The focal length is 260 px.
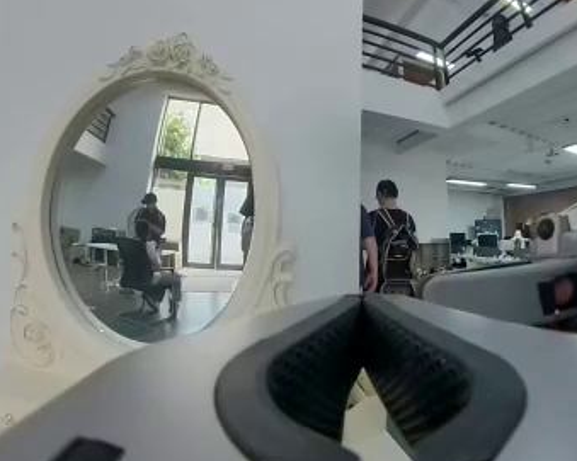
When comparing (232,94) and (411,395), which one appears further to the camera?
(232,94)

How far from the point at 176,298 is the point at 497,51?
293.0 centimetres

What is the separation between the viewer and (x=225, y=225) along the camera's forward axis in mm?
564

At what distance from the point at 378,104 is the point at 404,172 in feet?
6.013

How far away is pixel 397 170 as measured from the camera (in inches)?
150.12

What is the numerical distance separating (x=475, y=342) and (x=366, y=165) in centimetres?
396.8

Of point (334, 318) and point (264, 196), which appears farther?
point (264, 196)

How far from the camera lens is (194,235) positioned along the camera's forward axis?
22.24 inches

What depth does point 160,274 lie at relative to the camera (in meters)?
0.557

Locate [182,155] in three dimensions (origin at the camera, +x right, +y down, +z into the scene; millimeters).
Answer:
(-239, -156, 560)

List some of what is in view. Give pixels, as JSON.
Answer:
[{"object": "mirror", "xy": [152, 206]}]

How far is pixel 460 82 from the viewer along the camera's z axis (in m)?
2.065

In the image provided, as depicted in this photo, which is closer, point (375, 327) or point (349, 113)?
point (375, 327)

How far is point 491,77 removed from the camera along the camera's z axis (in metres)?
1.651

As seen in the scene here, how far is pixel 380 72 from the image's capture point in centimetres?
254.8

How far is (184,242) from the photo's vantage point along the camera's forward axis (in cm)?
56.4

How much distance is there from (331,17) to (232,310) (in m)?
0.823

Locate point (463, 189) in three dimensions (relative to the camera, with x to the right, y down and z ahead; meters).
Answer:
(3.338, -0.691, 4.113)
